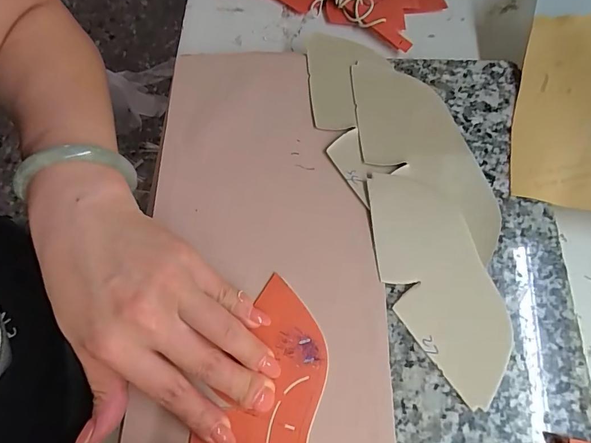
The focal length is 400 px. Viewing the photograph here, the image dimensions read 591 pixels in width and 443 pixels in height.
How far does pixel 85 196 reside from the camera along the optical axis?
0.724ft

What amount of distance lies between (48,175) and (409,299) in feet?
0.751

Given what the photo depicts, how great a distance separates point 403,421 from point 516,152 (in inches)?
8.03

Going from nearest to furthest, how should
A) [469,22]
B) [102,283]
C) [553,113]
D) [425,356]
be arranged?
[102,283], [425,356], [553,113], [469,22]

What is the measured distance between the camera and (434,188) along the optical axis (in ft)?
0.928

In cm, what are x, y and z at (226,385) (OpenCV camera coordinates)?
(-3.8, 8.9, 22.2)

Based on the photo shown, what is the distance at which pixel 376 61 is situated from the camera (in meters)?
0.320

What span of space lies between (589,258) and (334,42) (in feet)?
0.844

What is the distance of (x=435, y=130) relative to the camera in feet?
0.976

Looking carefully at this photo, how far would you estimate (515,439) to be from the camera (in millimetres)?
237

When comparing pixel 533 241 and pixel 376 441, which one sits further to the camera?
pixel 533 241

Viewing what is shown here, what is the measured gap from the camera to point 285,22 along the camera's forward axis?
0.366 meters

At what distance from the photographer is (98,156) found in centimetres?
23.5

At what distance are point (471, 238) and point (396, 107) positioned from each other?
11.1 cm

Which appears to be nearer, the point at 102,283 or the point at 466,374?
the point at 102,283

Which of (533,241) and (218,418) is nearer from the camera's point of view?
(218,418)

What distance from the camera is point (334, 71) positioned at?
1.038 feet

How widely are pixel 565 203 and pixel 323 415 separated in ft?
0.730

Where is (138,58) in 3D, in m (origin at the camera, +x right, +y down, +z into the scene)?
(-0.477, -0.495, 1.183)

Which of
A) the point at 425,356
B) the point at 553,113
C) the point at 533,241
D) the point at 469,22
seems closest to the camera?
the point at 425,356

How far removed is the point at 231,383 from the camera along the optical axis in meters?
0.223

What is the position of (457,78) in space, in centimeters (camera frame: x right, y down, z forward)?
(13.1, -11.7, 32.2)

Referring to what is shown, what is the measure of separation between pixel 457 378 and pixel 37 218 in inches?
10.24
